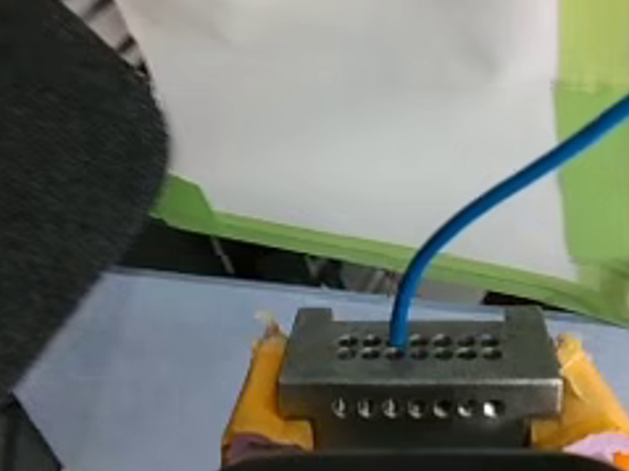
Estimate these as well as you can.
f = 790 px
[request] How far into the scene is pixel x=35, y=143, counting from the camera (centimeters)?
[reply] About 44.0 cm.
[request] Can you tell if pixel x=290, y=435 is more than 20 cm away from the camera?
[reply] No.
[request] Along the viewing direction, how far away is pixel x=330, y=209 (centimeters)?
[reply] About 45.4 cm.
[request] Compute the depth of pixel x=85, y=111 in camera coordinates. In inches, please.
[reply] About 18.1 in.
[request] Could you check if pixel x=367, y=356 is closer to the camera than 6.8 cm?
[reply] No.
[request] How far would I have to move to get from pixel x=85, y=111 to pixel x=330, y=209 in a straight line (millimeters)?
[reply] About 145 mm.
